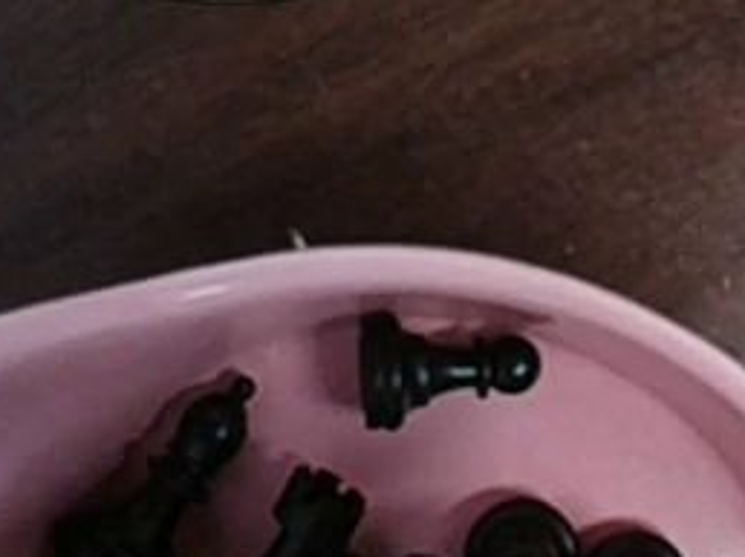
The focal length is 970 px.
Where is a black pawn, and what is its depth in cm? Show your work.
Location: (408, 370)
Endpoints: (359, 370), (538, 370)
Span in the image = 538 - 359 = 179 px
True span ≈ 2.4 cm
Depth = focal length · true span / span in the image = 970 · 2.4 / 179 = 13.0 cm
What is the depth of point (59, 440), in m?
0.11
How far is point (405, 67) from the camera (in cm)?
14.8
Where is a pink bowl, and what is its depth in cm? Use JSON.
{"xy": [648, 428], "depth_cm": 13.1}
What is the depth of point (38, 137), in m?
0.15
